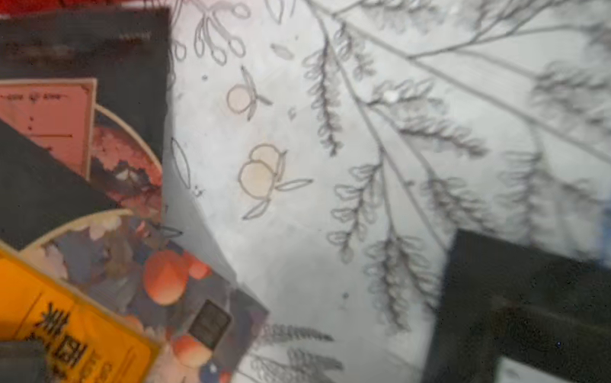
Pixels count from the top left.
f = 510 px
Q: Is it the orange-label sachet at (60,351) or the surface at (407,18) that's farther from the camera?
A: In terms of distance to the camera, between the orange-label sachet at (60,351) and the surface at (407,18) the larger belongs to the surface at (407,18).
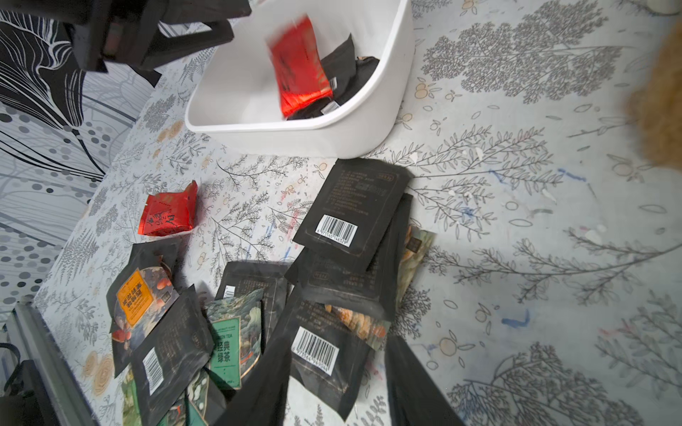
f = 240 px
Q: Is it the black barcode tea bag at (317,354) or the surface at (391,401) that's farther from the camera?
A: In terms of distance to the camera, between the black barcode tea bag at (317,354) and the surface at (391,401) the larger belongs to the black barcode tea bag at (317,354).
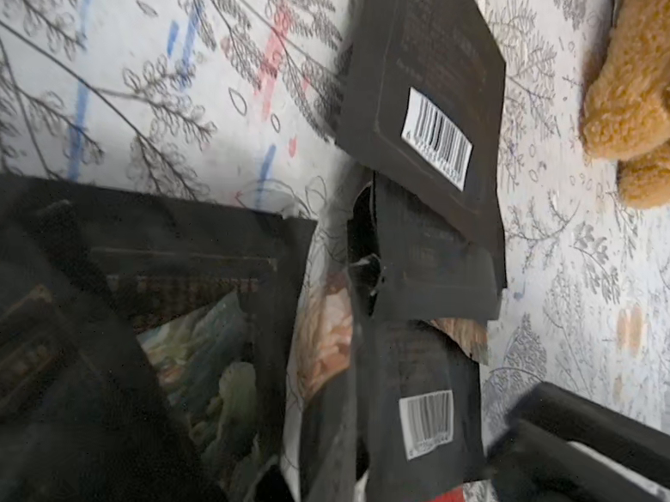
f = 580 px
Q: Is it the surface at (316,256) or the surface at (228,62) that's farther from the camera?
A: In terms of distance to the camera, between the surface at (316,256) and the surface at (228,62) the larger belongs to the surface at (316,256).
